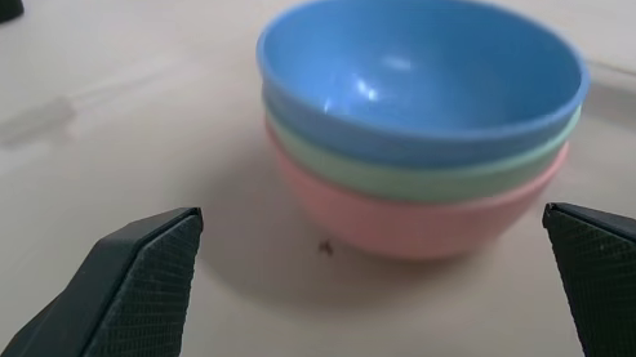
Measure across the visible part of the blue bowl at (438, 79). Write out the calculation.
Physical size ≈ 13.0 cm
Opposite edges: (263, 79), (588, 79)
Size in the image = 588 − 263 = 325 px
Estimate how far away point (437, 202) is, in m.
0.188
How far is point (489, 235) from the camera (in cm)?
20.8
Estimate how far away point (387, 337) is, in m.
0.211
